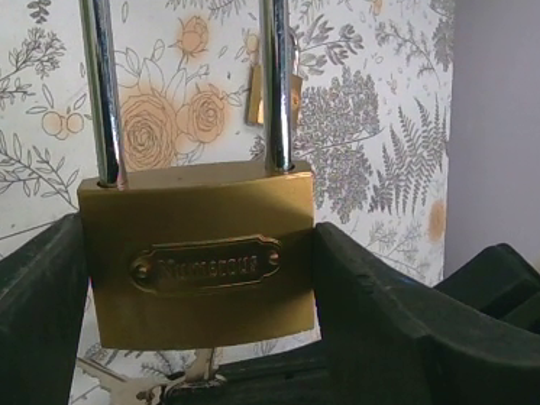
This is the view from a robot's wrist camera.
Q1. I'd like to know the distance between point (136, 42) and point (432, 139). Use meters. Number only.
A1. 0.340

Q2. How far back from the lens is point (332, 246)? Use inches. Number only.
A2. 5.1

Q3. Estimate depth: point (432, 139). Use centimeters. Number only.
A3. 51.4

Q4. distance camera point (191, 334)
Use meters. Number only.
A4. 0.146

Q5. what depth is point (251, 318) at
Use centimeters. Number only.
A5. 14.7

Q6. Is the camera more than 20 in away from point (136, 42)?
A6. no

